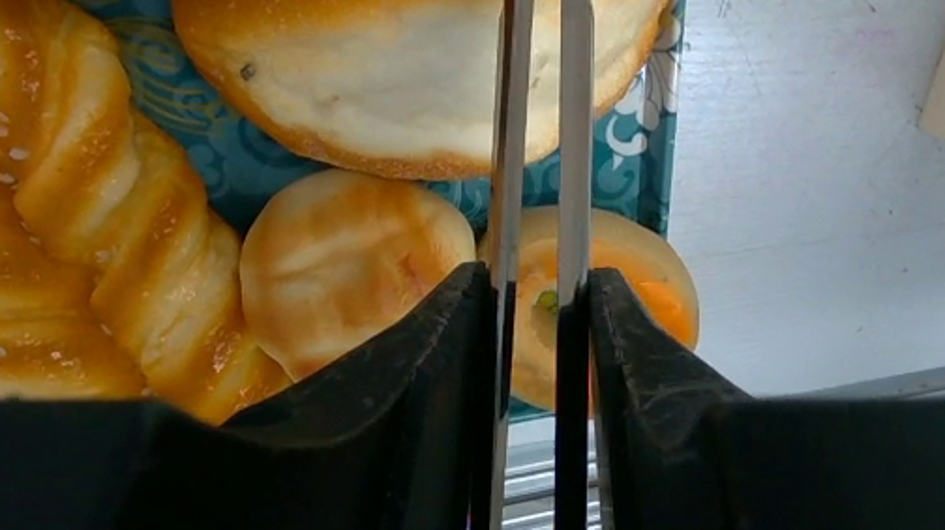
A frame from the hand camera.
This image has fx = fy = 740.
If the wrist turned the camera toward the croissant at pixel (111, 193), would it be turning left or right?
left

The arm must reach the croissant, starting from the round pastry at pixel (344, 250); which direction across the image is that, left or right?
left

Is the gripper's right side, from the camera's view, the side facing the round pastry?
no

